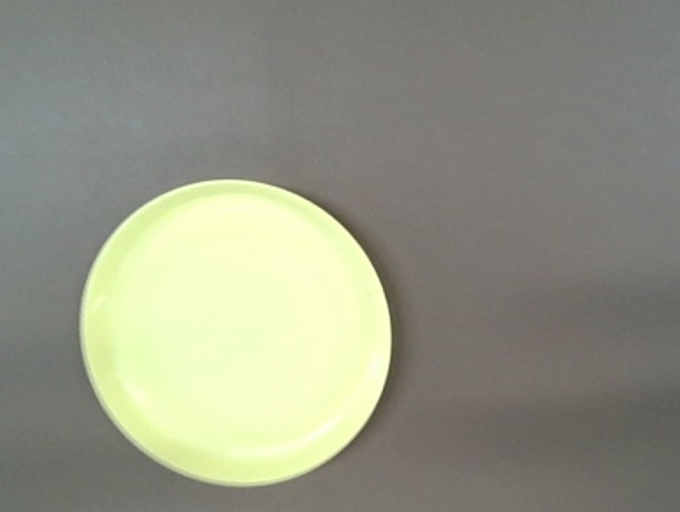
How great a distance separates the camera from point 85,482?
0.438 metres

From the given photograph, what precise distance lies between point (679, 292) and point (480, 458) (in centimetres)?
15.6

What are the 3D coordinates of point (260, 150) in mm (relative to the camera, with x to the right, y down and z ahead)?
(-45, -61, 407)

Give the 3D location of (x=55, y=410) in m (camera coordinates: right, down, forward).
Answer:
(-0.179, 0.098, 0.435)

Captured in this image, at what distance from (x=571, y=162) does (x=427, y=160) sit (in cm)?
8.3

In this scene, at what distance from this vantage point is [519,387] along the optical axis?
404mm

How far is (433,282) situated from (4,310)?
0.868ft

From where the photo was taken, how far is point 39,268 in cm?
42.7

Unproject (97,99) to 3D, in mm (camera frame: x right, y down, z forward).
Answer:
(-140, -90, 413)

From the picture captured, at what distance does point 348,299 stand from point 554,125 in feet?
0.511

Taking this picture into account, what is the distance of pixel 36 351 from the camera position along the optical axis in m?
0.432

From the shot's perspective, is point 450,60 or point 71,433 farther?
point 71,433

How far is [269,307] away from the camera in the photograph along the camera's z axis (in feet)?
1.349

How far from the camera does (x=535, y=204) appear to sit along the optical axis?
394 millimetres

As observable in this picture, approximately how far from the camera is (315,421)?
0.414 m

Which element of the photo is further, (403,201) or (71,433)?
(71,433)

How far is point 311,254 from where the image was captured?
40.4 cm

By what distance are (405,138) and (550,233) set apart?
0.102m

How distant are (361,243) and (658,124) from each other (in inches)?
7.25

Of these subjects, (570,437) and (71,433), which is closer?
(570,437)

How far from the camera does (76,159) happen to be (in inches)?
16.46
